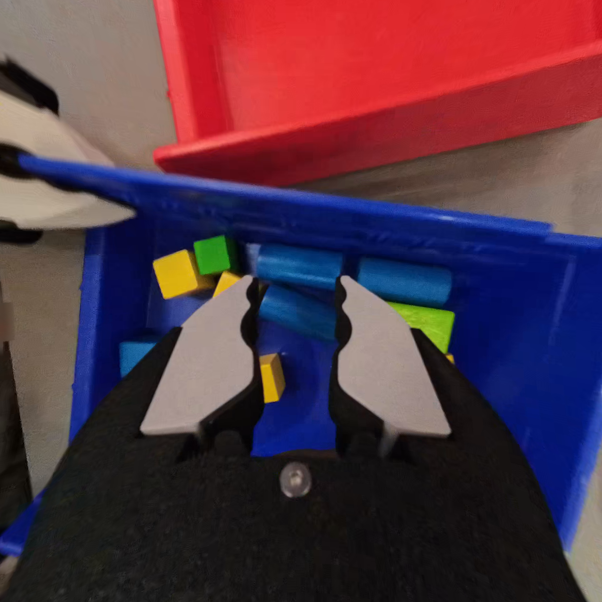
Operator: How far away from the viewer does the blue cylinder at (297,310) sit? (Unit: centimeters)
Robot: 18.5 cm
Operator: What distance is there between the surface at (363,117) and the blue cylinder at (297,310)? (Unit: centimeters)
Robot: 11.7 cm
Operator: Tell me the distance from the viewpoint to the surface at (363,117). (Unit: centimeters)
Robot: 11.0 cm
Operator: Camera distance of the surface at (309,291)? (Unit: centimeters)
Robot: 21.2 cm
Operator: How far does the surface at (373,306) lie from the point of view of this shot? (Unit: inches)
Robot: 4.1 in
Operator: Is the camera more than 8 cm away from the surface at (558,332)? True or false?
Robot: True
